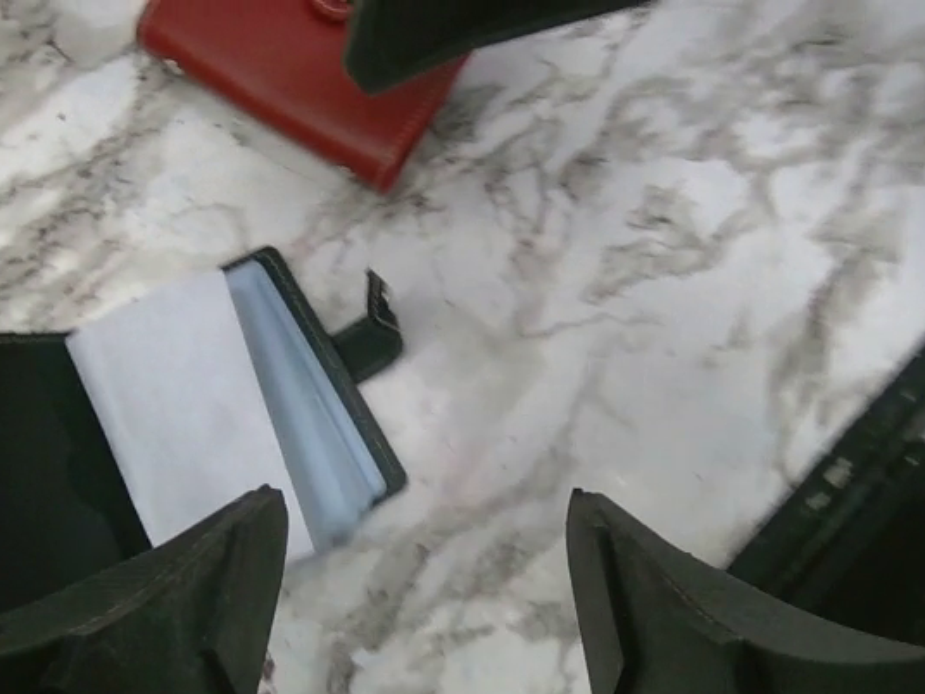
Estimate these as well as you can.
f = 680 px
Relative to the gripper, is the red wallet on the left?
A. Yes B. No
A.
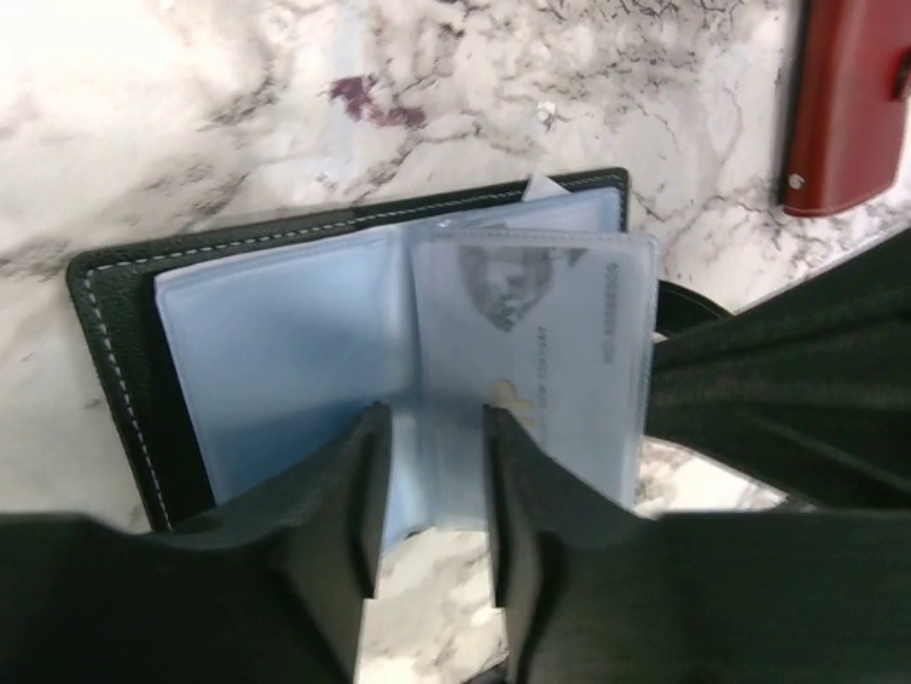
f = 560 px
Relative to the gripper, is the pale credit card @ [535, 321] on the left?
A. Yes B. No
B.
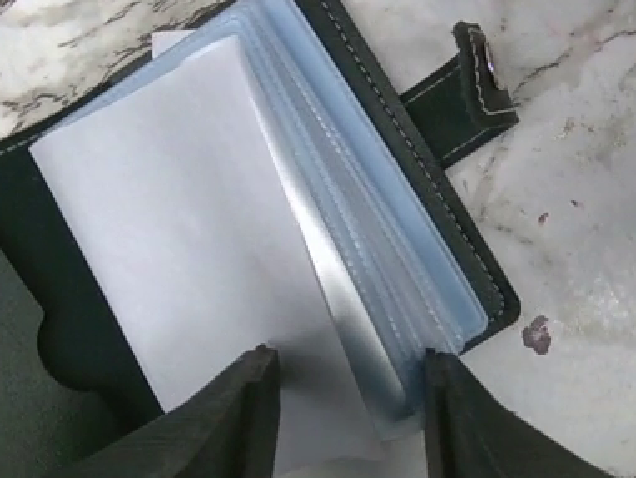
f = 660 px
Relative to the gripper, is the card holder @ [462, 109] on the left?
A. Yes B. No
B.
